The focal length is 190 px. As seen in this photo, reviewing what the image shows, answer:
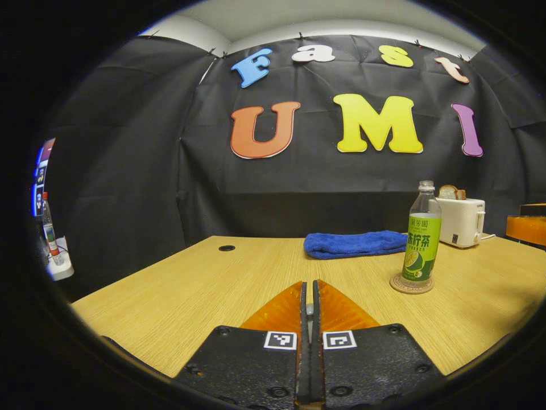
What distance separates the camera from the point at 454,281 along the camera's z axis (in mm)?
172

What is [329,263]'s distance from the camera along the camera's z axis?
1.295ft

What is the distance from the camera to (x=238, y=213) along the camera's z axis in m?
0.715

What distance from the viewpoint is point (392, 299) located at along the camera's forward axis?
0.199 meters

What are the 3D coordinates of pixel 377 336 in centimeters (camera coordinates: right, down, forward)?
(4.3, 6.9, 5.1)

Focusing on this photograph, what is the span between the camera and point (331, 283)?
0.959 ft

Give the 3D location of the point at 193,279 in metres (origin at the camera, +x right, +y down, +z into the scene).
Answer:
(-0.177, 0.173, 0.329)

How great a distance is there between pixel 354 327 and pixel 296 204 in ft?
1.887

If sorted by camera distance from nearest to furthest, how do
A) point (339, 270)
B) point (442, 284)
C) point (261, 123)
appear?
point (442, 284) → point (339, 270) → point (261, 123)

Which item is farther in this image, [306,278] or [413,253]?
[306,278]

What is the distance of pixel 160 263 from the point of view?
0.395m

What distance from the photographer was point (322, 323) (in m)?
0.080

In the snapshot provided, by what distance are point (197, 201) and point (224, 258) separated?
0.417 m

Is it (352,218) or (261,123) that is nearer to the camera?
(352,218)

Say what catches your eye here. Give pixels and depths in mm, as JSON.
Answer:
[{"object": "table", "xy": [182, 290], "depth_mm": 276}]

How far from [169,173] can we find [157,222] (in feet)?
0.842

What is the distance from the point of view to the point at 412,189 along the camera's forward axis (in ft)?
1.632

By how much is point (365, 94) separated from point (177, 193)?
0.957 m
